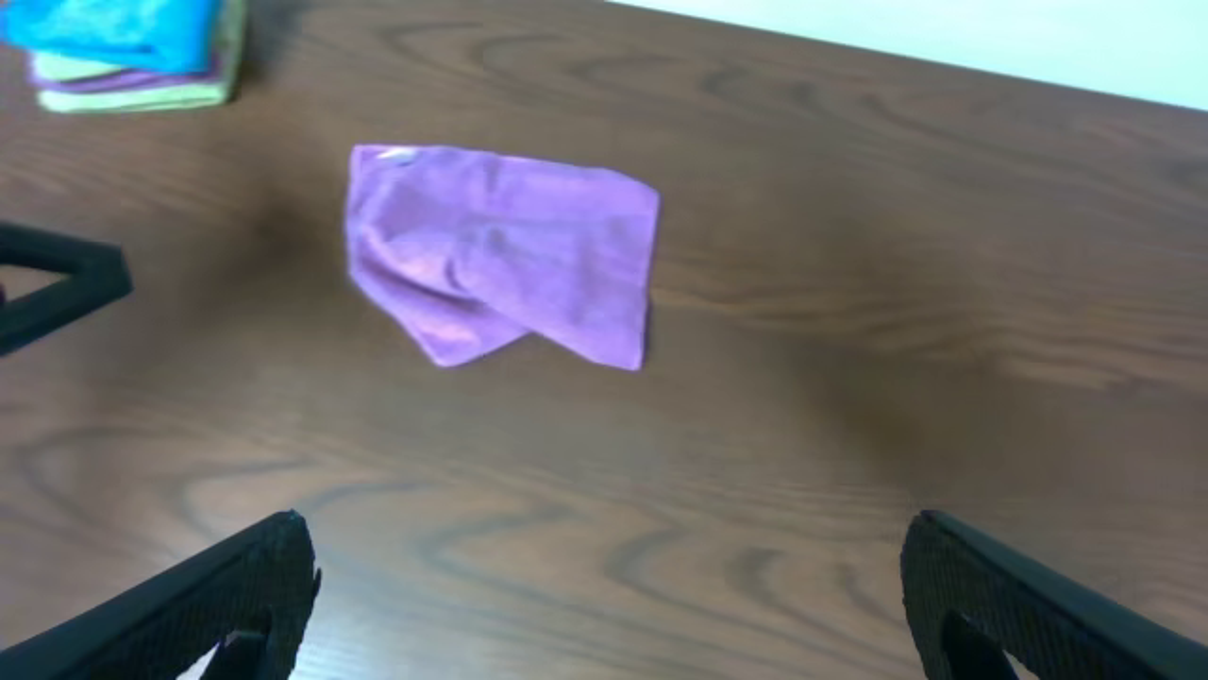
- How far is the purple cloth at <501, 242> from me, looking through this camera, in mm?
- Roughly 494 millimeters.
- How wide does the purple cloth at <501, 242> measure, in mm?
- 250 millimeters, roughly.
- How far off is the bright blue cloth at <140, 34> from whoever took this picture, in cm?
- 48.5 centimeters, roughly.
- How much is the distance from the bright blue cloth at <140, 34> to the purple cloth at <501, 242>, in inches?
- Best guess: 13.1 inches.
